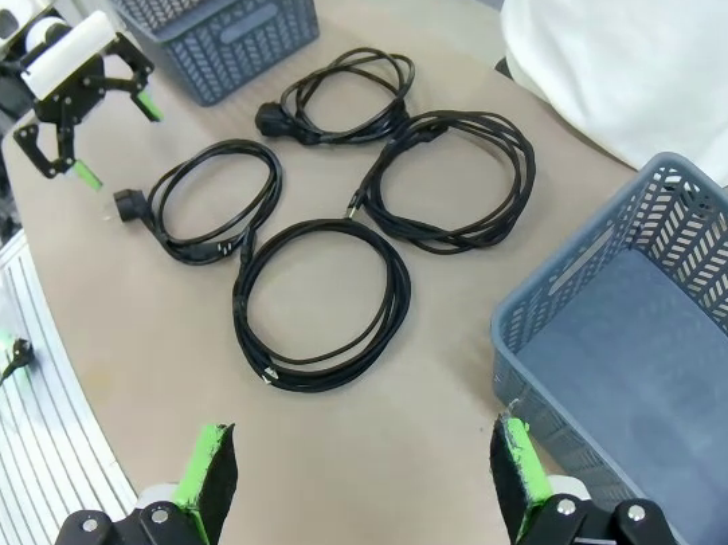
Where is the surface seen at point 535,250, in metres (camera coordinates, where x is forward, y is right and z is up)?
(0.438, 0.161, 0.022)

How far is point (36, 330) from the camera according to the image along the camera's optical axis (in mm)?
652

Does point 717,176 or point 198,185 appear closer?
point 717,176

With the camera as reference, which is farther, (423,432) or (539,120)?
(539,120)

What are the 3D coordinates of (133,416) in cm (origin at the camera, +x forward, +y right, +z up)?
(42.1, -22.5, -13.8)

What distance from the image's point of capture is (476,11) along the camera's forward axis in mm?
2031

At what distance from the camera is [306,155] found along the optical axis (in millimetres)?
532

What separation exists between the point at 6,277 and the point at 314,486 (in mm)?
732

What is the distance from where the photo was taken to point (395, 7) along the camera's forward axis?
212.7 centimetres

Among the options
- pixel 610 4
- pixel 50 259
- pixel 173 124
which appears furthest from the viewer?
pixel 173 124

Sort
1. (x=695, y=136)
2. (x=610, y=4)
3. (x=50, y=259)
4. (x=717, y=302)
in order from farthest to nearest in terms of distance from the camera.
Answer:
(x=50, y=259), (x=695, y=136), (x=610, y=4), (x=717, y=302)

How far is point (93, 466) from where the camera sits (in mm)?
542

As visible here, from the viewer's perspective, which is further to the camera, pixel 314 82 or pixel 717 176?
pixel 314 82

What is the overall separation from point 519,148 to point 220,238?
32.3cm

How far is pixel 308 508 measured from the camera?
0.362 metres

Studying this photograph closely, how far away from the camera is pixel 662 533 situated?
0.243 feet

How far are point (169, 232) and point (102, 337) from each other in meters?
0.138

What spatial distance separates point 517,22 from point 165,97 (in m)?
0.484

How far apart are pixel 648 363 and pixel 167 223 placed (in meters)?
0.513

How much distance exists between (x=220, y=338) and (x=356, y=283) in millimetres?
139

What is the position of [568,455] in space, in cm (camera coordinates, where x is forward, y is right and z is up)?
(30.2, 14.3, -12.7)

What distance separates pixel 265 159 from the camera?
0.531 meters

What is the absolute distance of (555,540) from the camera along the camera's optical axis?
78 millimetres
